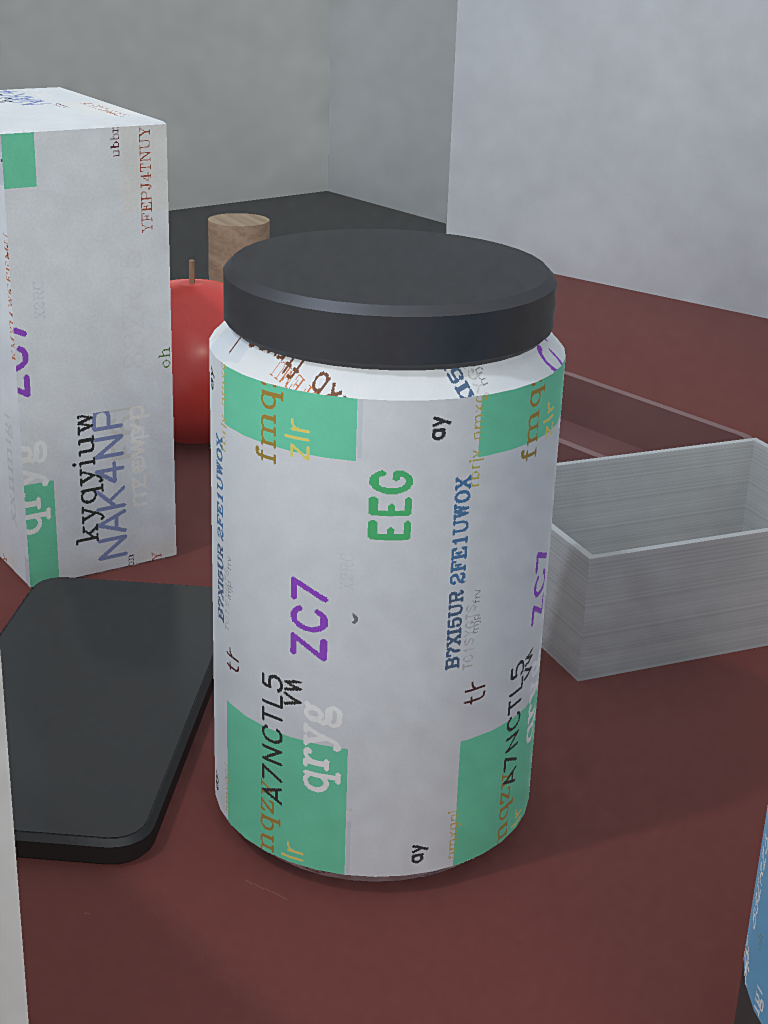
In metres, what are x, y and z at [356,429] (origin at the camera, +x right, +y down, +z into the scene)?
(-0.006, -0.018, 0.333)

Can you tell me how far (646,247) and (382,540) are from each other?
0.650 meters

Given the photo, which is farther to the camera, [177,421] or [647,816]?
[177,421]

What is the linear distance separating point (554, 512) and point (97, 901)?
9.56 inches

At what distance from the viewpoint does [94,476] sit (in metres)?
0.535

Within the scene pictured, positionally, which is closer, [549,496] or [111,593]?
[549,496]

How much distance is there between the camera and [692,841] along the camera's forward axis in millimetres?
408

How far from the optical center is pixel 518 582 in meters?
0.365

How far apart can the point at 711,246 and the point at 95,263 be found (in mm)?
515

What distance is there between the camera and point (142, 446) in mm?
542

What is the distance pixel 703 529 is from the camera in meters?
0.584

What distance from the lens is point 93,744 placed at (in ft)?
1.405

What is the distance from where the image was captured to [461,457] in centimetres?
33.9

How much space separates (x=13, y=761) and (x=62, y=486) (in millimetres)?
136

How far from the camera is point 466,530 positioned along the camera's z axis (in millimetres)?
347

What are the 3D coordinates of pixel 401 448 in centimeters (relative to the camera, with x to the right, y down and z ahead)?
(0.4, -1.4, 33.4)

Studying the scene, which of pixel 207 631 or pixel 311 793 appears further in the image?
pixel 207 631
